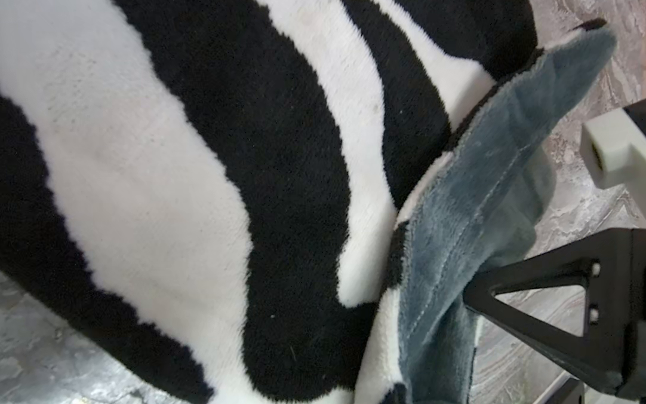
**What's the range from the camera to the spot at (359, 30), in cm? Roughly is fine.**
Roughly 16 centimeters.

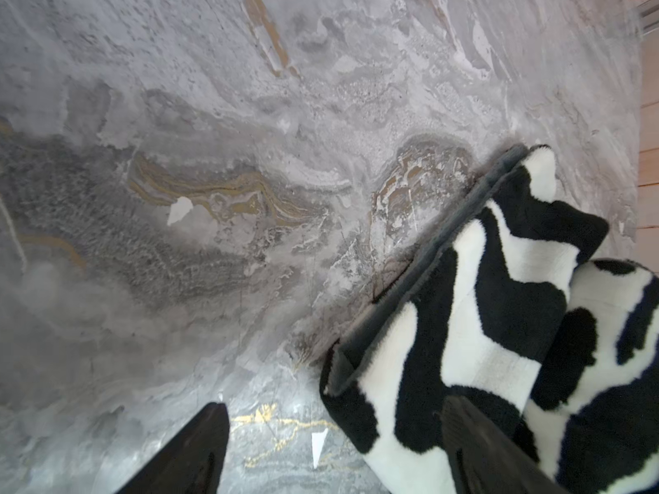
**What's the range from the camera to the spot at (639, 243), in cm? Roughly is fine.**
Roughly 44 centimeters.

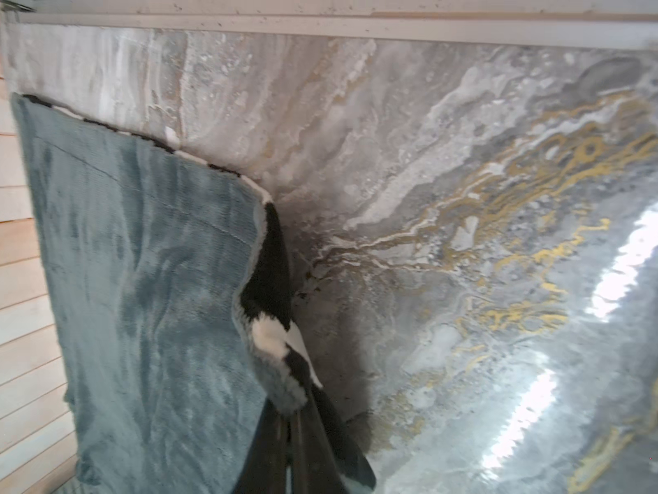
**What's the range from the camera to the spot at (622, 227), in cm? Roughly is fine.**
Roughly 12 centimeters.

